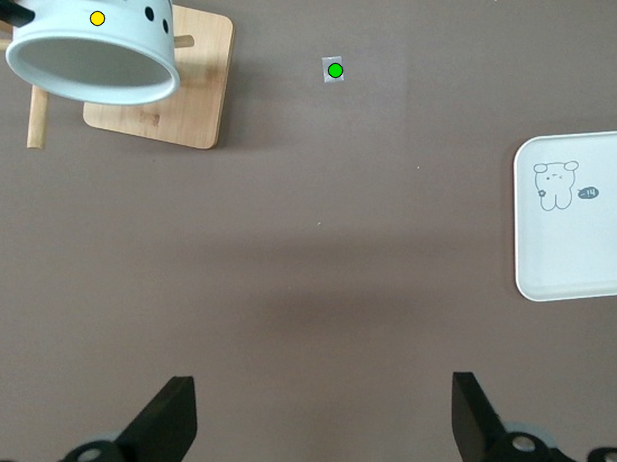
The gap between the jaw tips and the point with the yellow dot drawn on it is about 23 centimetres.
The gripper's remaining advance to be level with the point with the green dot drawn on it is 39 centimetres.
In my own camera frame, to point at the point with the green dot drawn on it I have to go up.
